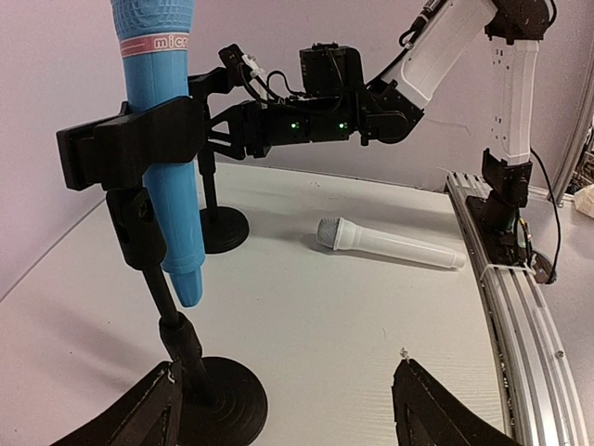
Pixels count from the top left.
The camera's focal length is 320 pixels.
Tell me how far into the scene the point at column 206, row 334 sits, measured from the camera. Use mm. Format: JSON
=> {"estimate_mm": 349}
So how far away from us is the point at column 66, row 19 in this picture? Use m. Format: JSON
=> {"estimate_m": 0.404}
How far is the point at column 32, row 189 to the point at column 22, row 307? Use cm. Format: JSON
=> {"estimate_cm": 20.8}
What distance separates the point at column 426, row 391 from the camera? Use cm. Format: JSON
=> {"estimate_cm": 7.0}
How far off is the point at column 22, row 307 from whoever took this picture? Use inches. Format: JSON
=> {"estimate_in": 13.6}
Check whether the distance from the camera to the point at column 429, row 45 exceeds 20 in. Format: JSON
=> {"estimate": false}
